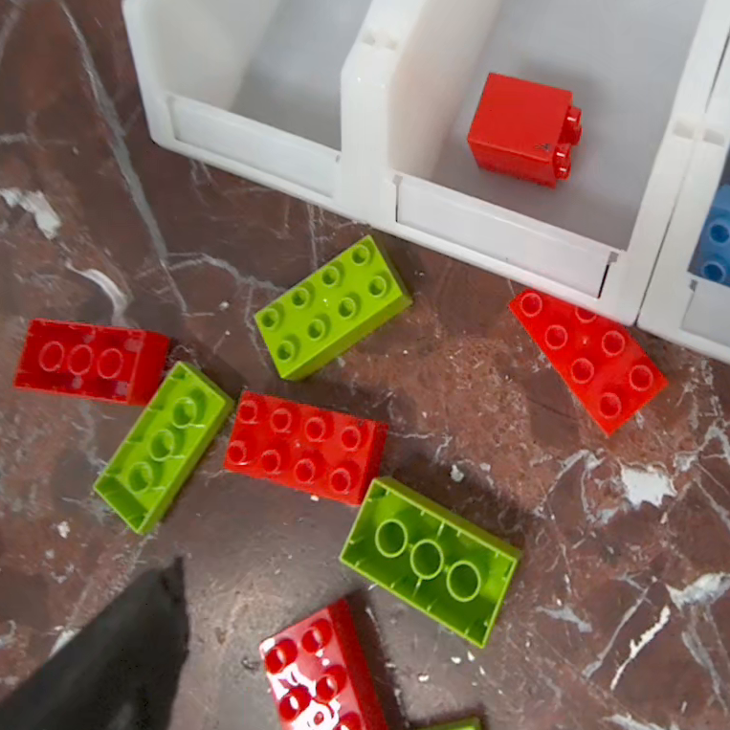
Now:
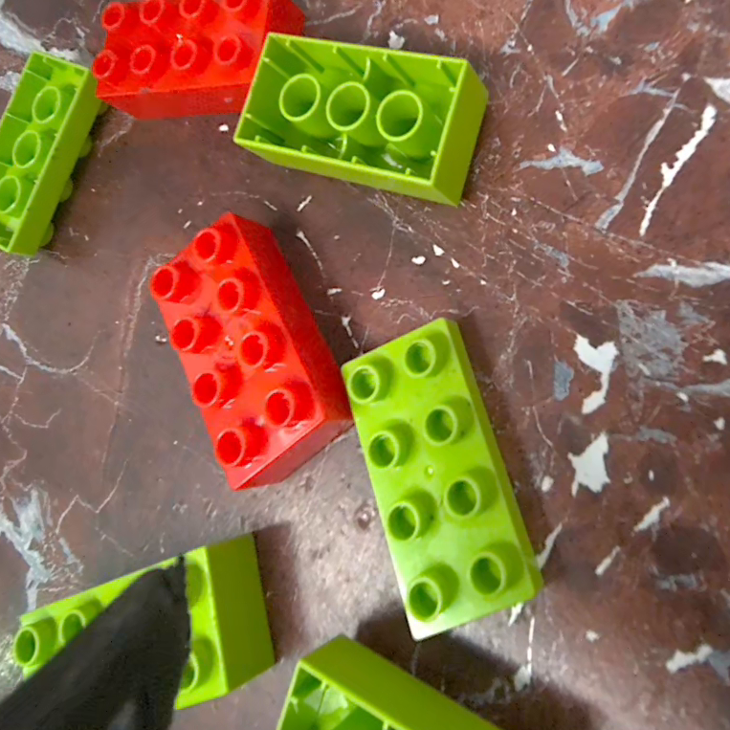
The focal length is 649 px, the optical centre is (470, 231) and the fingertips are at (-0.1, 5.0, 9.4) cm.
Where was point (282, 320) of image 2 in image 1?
[359, 708]
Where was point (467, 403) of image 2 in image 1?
out of view
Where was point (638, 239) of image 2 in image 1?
[609, 692]
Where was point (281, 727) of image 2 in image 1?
out of view
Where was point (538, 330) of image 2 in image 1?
out of view
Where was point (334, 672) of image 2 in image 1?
out of view
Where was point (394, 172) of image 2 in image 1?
[457, 629]
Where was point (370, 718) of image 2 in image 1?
out of view
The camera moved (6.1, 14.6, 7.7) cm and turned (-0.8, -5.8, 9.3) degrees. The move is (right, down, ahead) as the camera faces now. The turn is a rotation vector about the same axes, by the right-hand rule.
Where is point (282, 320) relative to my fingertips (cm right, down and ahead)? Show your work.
Match in image 1: (359, 708)
Lens distortion: small, but non-square pixels can throw off triangulation
Depth ≈ 17.1 cm
Right of the camera ≈ -5.0 cm
Down from the camera ≈ 2.2 cm
Offset = (right, down, depth) - fingertips = (-5.0, 2.2, 17.1) - (-0.1, 5.0, 9.4) = (-4.9, -2.8, 7.7) cm
Between the fingers? no
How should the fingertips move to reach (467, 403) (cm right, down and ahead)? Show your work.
Match in image 1: out of view, so can't triangulate
Depth ≈ 15.8 cm
Right of the camera ≈ -0.1 cm
Down from the camera ≈ 3.9 cm
Offset = (right, down, depth) - fingertips = (-0.1, 3.9, 15.8) - (-0.1, 5.0, 9.4) = (0.0, -1.1, 6.4) cm
Between the fingers? no
